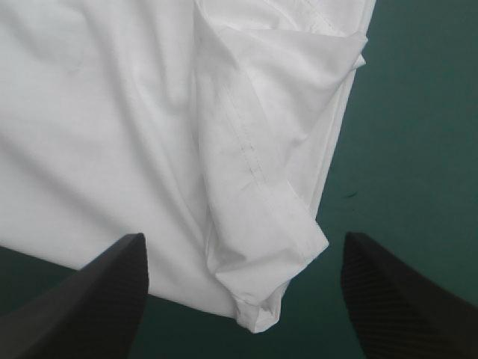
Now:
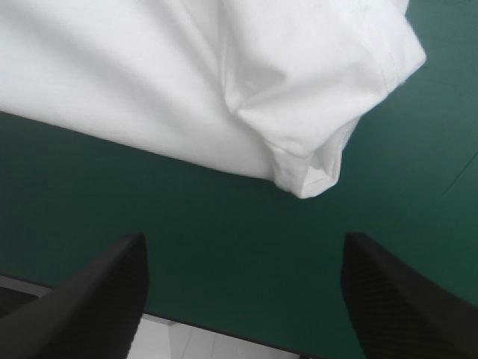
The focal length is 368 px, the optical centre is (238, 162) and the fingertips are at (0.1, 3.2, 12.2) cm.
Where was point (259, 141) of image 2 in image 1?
[227, 293]
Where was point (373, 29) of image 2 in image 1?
[296, 228]
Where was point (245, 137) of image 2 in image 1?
[218, 289]
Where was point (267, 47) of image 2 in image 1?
[235, 240]
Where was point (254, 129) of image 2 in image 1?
[224, 286]
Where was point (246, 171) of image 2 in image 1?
[217, 312]
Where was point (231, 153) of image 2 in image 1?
[207, 299]
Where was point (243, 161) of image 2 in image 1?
[215, 305]
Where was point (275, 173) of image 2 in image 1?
[237, 314]
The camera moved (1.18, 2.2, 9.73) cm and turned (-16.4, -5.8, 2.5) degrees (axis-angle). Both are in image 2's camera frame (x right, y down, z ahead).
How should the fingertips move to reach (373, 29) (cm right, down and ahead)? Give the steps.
Match in image 1: (296, 228)
Lens distortion: small
Without the rotation = (296, 228) rotated by (16.4, 5.8, -2.5) degrees = (335, 119)
Disparity in y = 119 - 29 = 90 px
Pixels from centre = 119 - 162 = -43 px
Depth = (focal length * move down - pixels from centre * move ahead) / disparity = (368 * 2.2 - (-43) * 9.73) / 90 = (809.6 - (-418.39)) / 90 = 1227.99 / 90 = 13.6 cm
Right of the camera = (x - centre x) * depth / focal length = (373 - 238) * 13.6 / 368 = 5.0 cm
Down from the camera = (y - centre y) * depth / focal length = (29 - 162) * 13.6 / 368 = -4.9 cm
From the fingertips = (right, down, depth) - fingertips = (5.0, -4.9, 13.6) - (0.1, 3.2, 12.2) = (4.9, -8.1, 1.4) cm
Between the fingers? no
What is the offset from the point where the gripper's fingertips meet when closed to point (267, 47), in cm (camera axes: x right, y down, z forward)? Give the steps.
Match in image 1: (235, 240)
Lens distortion: small
Without the rotation = (235, 240) rotated by (16.4, 5.8, -2.5) degrees = (273, 133)
Disparity in y = 133 - 47 = 86 px
Pixels from centre = 133 - 162 = -29 px
Depth = (focal length * move down - pixels from centre * move ahead) / disparity = (368 * 2.2 - (-29) * 9.73) / 86 = (809.6 - (-282.17)) / 86 = 1091.77 / 86 = 12.7 cm
Right of the camera = (x - centre x) * depth / focal length = (267 - 238) * 12.7 / 368 = 1.0 cm
Down from the camera = (y - centre y) * depth / focal length = (47 - 162) * 12.7 / 368 = -4.0 cm
From the fingertips = (right, down, depth) - fingertips = (1.0, -4.0, 12.7) - (0.1, 3.2, 12.2) = (0.9, -7.2, 0.5) cm
Between the fingers? no
